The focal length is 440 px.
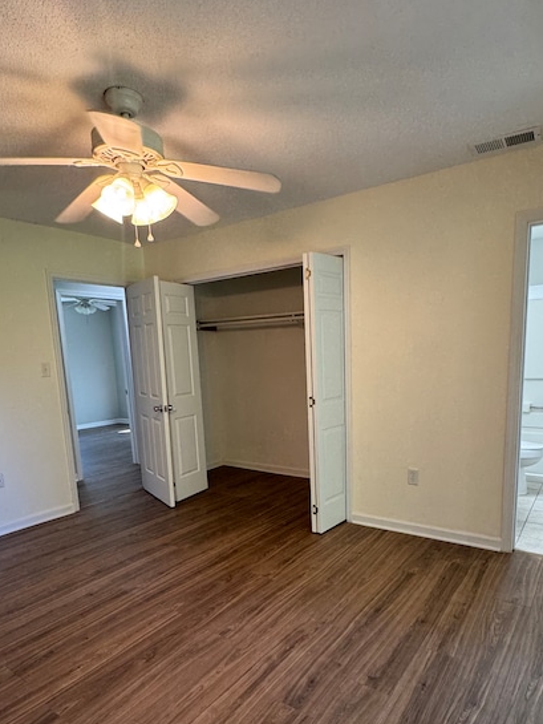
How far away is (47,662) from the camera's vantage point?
6.36 ft

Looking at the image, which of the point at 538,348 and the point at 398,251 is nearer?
the point at 398,251

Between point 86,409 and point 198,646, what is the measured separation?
765 cm

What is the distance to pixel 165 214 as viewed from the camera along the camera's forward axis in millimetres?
2387

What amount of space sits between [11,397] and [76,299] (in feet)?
15.5

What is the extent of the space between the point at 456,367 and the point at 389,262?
2.94ft

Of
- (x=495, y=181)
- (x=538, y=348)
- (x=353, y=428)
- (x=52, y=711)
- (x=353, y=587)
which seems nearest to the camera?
(x=52, y=711)

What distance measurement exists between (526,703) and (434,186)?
2.96 m

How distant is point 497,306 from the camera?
283 cm

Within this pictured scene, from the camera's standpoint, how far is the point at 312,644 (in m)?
1.93

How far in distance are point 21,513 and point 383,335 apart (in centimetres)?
340

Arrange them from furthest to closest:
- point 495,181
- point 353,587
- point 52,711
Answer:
point 495,181
point 353,587
point 52,711

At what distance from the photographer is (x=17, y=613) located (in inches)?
94.0

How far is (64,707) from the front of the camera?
1645 millimetres

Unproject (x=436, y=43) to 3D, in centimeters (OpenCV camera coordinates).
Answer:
(65, -119, 188)

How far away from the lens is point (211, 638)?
6.69ft

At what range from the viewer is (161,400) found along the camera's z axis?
4.14m

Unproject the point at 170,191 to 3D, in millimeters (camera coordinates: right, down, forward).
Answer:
(-511, -837, 2477)

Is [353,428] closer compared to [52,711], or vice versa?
[52,711]

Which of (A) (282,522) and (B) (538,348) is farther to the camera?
(B) (538,348)

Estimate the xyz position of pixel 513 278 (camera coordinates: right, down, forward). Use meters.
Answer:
(1.52, -0.49, 2.78)

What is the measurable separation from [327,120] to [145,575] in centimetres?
286

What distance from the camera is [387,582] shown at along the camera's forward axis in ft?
8.04
